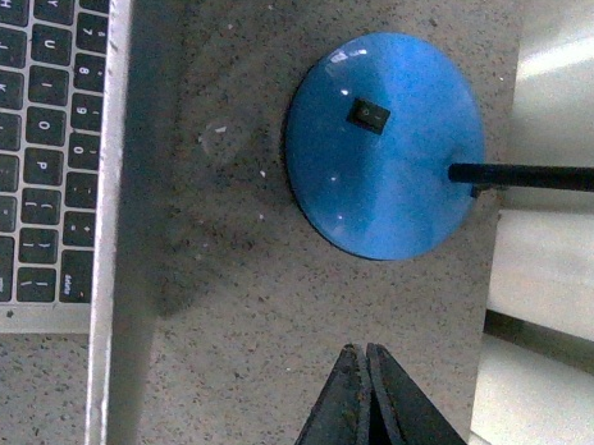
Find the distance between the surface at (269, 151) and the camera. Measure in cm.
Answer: approx. 29.8cm
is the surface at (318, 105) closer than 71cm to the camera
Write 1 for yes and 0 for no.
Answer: 1
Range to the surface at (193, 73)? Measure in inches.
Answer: approx. 11.0in
